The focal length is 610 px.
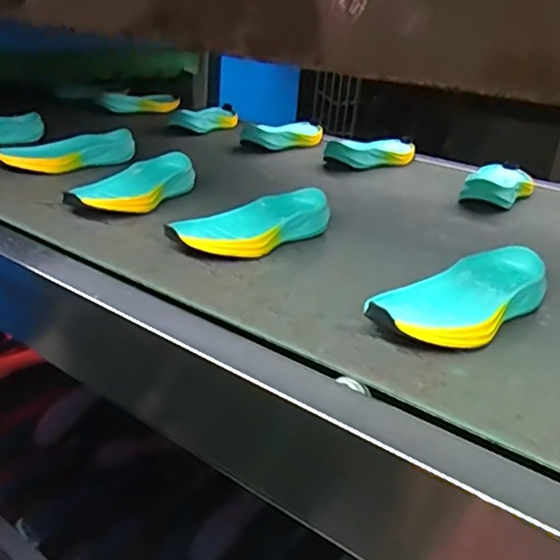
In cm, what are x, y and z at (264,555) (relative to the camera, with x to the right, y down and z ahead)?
(-2.2, 38.6, 85.7)

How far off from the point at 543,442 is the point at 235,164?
2.349ft

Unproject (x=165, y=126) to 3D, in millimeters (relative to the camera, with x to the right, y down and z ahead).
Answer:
(-226, -303, 1208)

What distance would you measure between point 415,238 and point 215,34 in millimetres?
547

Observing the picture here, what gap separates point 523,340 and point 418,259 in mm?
185

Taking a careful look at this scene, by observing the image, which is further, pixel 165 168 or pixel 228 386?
pixel 165 168

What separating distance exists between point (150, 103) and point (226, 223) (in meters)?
0.858

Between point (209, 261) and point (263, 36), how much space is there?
0.424 meters

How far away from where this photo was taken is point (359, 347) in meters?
0.485

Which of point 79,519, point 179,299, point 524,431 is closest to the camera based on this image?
point 524,431

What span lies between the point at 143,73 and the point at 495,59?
1292 mm

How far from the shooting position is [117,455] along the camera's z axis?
988 millimetres

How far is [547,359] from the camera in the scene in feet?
1.611

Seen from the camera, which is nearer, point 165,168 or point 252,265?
point 252,265

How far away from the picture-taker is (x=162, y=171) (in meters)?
0.828

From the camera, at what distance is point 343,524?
702 millimetres

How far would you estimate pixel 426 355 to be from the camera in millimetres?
481

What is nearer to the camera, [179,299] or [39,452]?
[179,299]

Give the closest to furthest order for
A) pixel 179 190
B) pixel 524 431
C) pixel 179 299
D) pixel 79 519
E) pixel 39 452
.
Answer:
1. pixel 524 431
2. pixel 179 299
3. pixel 179 190
4. pixel 79 519
5. pixel 39 452

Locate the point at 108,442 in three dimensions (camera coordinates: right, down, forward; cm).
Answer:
(-28.3, 26.8, 100.7)

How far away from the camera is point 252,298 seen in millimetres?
547

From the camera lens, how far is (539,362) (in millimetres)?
486

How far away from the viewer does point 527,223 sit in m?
0.821
